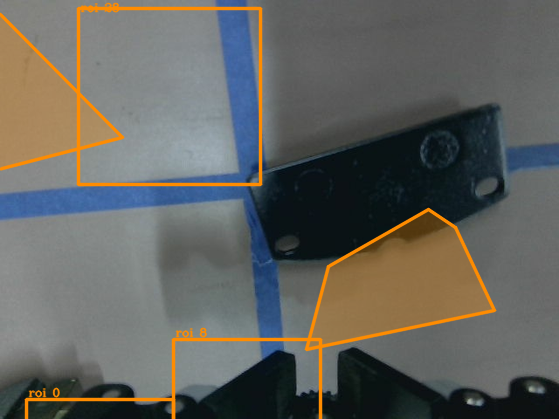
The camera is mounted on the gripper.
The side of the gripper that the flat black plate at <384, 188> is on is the right.
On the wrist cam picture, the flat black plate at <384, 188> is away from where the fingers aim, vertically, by 67 mm up.
